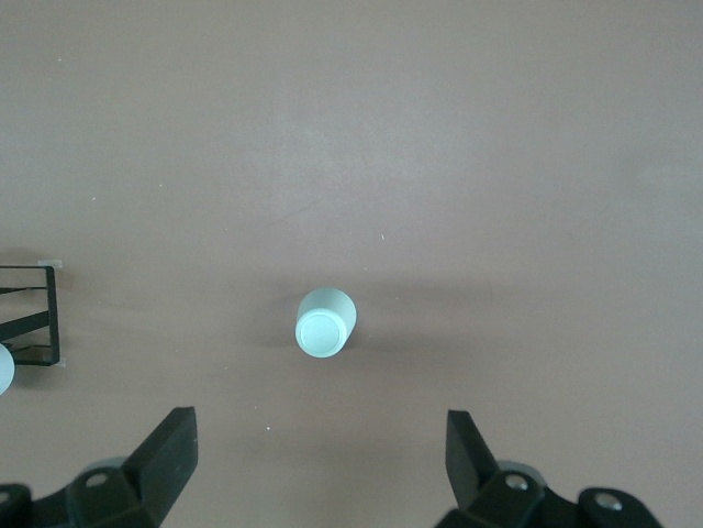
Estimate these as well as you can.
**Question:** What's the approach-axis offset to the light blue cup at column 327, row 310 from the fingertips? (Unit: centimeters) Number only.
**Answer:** 29.4

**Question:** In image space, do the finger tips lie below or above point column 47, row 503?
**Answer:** above

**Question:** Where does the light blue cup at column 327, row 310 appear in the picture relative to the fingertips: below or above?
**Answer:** above

